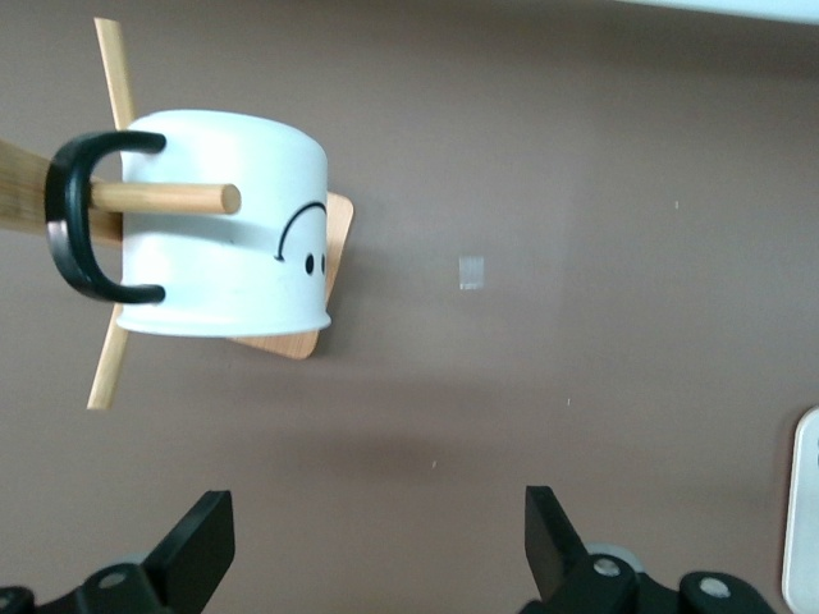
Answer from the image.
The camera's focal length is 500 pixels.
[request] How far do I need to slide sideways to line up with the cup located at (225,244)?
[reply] 6.4 cm to the left
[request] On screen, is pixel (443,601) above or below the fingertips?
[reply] below
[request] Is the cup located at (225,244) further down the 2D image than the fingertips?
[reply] no
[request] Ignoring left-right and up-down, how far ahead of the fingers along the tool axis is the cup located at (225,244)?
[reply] 3.9 cm
